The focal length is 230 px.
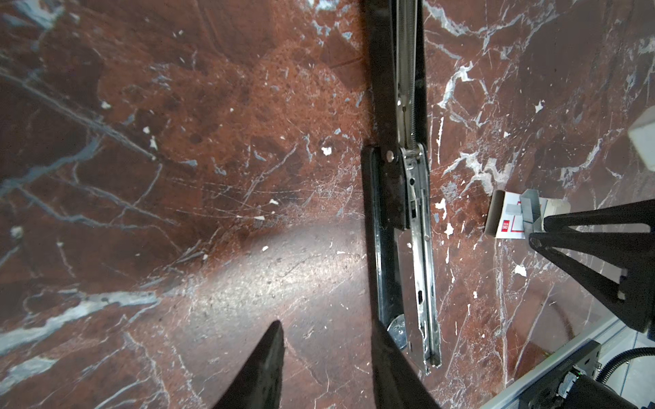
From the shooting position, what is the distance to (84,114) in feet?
0.307

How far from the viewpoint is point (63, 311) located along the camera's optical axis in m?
0.102

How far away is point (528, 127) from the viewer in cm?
21.2

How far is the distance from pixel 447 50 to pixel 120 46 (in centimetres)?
18.7

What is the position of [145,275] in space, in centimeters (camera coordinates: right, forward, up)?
(-8.8, 11.2, -3.3)

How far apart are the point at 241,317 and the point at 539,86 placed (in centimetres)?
30.3

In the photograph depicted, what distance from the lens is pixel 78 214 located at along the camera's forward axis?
0.098m

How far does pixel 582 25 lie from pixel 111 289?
0.413 m

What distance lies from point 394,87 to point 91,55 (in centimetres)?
13.4

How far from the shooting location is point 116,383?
0.377 feet

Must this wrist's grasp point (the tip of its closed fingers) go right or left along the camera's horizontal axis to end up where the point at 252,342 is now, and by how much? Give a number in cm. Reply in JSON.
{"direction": "left", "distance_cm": 4.4}

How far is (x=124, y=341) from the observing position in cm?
11.3

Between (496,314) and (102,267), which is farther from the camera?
(496,314)

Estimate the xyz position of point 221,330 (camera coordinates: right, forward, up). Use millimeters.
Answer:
(-60, 131, -68)

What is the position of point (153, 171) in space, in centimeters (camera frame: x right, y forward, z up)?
(-8.0, 10.6, 1.4)

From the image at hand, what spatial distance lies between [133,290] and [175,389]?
0.196 feet

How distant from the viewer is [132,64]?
0.097 metres

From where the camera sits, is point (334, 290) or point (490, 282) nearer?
point (334, 290)

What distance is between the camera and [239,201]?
12.3 centimetres

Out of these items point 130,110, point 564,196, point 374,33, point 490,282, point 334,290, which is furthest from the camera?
point 564,196

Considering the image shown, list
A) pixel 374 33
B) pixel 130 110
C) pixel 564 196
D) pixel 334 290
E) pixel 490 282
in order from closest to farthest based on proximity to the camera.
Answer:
pixel 130 110 → pixel 374 33 → pixel 334 290 → pixel 490 282 → pixel 564 196

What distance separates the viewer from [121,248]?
0.349 ft

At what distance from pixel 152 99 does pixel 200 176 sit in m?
0.036

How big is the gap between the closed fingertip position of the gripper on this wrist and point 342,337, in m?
0.085

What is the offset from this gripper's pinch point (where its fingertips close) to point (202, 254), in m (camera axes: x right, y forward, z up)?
(-0.064, 0.026, 0.026)

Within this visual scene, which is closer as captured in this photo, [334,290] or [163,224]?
[163,224]

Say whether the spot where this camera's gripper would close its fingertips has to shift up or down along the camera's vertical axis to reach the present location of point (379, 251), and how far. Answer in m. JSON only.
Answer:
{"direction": "up", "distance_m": 0.020}
